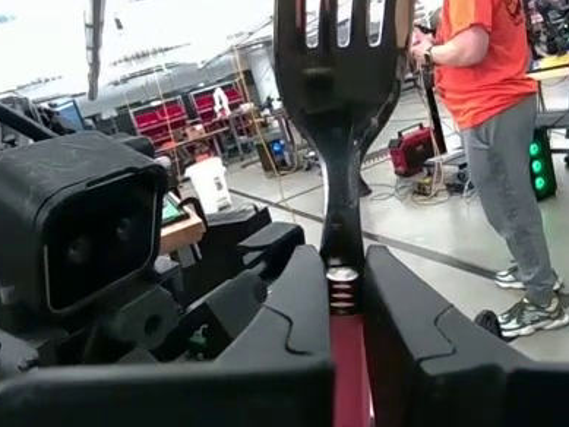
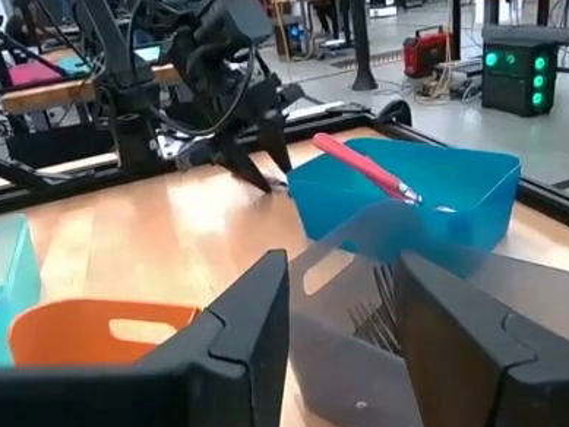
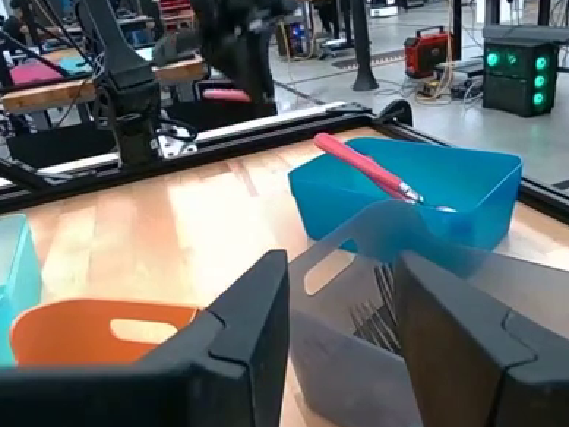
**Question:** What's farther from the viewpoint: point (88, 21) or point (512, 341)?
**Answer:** point (88, 21)

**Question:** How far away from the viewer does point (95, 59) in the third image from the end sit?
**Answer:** about 5.02 meters

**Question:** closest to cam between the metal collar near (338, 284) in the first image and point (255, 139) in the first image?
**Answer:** the metal collar near (338, 284) in the first image

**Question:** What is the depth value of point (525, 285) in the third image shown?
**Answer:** about 0.29 meters

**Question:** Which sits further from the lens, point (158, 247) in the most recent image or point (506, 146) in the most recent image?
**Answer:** point (506, 146) in the most recent image

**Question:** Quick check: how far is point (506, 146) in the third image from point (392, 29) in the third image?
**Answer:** about 2.87 meters

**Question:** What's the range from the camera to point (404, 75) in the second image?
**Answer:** about 4.96 meters

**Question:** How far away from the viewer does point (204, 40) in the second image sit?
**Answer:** about 0.52 meters

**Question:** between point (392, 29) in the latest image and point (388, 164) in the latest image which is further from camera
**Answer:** point (392, 29) in the latest image

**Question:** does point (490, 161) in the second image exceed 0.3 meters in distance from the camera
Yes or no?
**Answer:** yes

